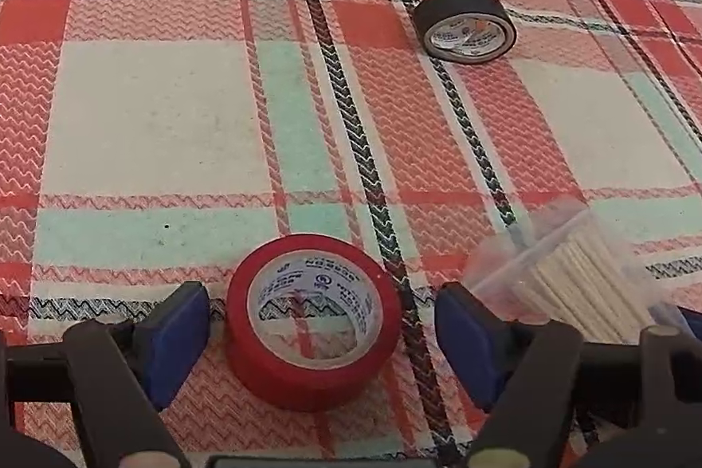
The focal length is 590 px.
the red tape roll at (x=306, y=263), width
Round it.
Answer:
roughly 4 centimetres
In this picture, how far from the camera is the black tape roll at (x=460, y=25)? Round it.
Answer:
roughly 26 centimetres
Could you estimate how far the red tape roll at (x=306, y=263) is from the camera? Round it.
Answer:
roughly 16 centimetres
